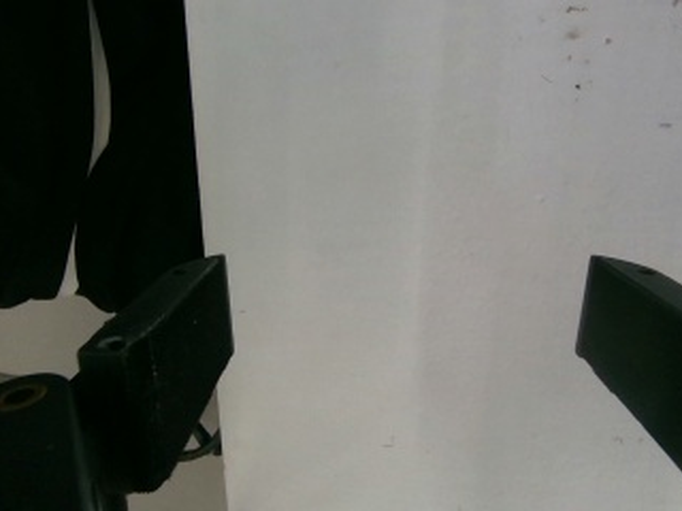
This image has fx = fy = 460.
> In this image, which is closer: the surface at (455, 422) or the surface at (670, 92)?
surface at (670, 92)
> Is it more than 0.14 meters from the camera to the surface at (226, 139)?
yes
> Is the surface at (297, 401) nearer than 0.13 meters to the camera or not?
no
> Can you tell if the surface at (589, 431) is more than 0.42 meters away from the camera?
no
> How far does the surface at (572, 443) lie from the point of view of this shot? Answer in m. Digits only.
0.232
> Between the surface at (572, 443) and the surface at (670, 92), what's the distance? Answer in m. Digits only.
0.174
